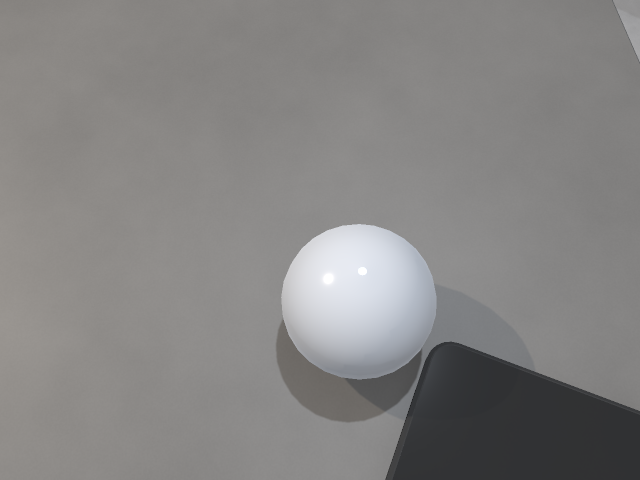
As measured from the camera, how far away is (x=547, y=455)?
0.23 m

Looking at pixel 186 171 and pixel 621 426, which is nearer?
pixel 621 426

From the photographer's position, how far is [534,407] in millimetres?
232

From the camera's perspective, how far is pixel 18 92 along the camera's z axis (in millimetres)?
309

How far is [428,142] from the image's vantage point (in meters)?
0.29

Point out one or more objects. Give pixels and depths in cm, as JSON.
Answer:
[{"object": "ball", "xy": [358, 301], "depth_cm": 20.2}]

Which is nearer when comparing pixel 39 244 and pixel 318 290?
pixel 318 290

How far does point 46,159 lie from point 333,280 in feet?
0.55

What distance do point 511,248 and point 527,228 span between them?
1.3cm

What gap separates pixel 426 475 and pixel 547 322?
8.1 centimetres

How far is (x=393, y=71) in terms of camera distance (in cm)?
31.2

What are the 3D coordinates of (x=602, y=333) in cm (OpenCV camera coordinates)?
(11.5, 3.8, 25.3)

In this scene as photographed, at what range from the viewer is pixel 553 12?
32.8 centimetres

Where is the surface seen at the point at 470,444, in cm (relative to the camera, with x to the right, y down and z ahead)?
(5.5, 7.5, 22.7)

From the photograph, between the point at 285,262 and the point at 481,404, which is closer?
the point at 481,404

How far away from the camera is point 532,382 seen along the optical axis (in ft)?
0.78

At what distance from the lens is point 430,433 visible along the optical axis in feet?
0.75
